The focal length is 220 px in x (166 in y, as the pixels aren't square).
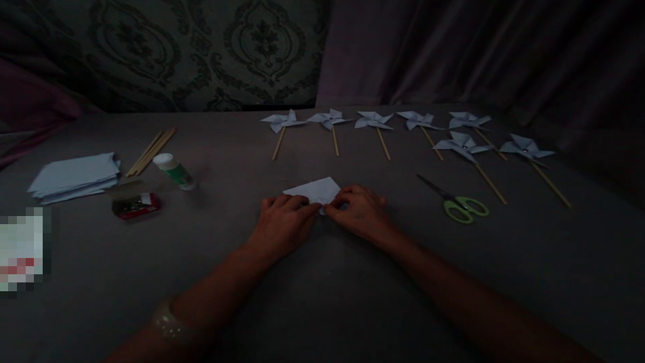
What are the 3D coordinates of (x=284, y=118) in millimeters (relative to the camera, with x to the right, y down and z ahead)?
(-101, -224, 556)

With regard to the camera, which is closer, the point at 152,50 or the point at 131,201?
the point at 131,201

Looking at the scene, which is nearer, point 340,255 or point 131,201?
point 340,255

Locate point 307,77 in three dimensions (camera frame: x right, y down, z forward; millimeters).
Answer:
(-47, -447, 659)

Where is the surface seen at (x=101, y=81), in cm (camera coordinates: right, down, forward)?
(-68.7, -40.9, 58.4)

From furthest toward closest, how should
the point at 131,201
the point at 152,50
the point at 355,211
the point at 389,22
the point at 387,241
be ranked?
the point at 152,50 → the point at 389,22 → the point at 131,201 → the point at 355,211 → the point at 387,241

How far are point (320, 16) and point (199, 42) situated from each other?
337mm

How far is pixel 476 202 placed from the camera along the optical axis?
1.347 feet

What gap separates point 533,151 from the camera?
1.741ft

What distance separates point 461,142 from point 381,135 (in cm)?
18.1

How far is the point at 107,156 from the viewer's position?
0.426m

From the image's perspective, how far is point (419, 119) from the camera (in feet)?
1.934

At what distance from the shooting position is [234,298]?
0.257m

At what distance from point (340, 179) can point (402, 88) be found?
0.476 metres

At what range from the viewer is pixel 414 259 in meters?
0.285

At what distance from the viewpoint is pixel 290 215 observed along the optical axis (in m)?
0.302

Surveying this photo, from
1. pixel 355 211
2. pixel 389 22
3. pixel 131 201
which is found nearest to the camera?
pixel 355 211

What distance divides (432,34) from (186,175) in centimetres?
68.6

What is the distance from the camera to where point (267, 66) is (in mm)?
609

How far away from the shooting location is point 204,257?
281mm

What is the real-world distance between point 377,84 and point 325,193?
0.489 m

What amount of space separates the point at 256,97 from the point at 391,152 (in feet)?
1.722

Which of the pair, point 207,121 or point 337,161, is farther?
point 207,121
